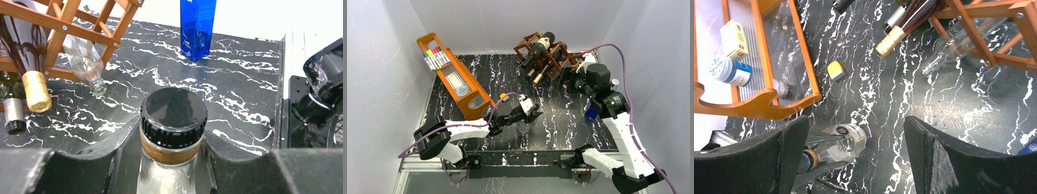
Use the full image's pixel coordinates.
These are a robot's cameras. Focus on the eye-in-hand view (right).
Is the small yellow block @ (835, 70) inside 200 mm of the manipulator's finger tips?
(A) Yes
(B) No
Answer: B
